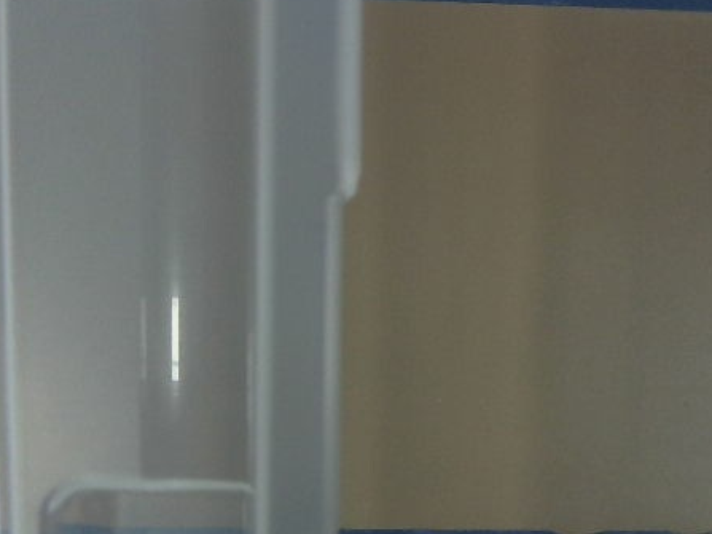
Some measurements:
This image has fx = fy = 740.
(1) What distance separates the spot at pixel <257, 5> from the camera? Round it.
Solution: 32 cm.
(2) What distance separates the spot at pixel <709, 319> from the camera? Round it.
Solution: 32 cm.
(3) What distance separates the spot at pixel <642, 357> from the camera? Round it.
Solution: 32 cm.
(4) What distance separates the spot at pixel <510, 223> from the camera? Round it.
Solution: 32 cm.
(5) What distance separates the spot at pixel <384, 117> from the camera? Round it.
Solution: 32 cm.
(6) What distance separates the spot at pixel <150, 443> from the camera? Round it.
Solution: 33 cm.
